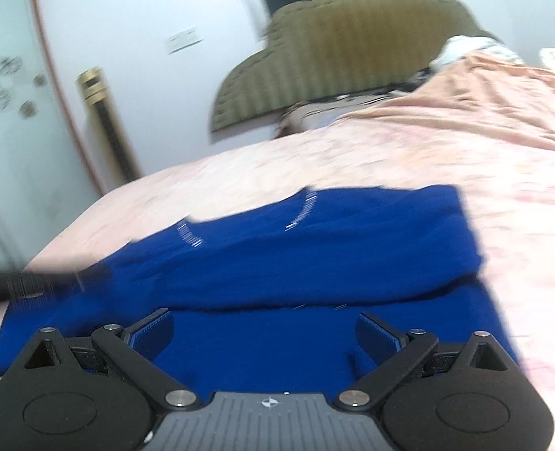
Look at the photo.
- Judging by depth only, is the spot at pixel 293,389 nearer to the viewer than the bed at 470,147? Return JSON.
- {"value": true}
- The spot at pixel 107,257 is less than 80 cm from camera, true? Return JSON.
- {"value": true}
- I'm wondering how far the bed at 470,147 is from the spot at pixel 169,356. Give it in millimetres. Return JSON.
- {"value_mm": 459}
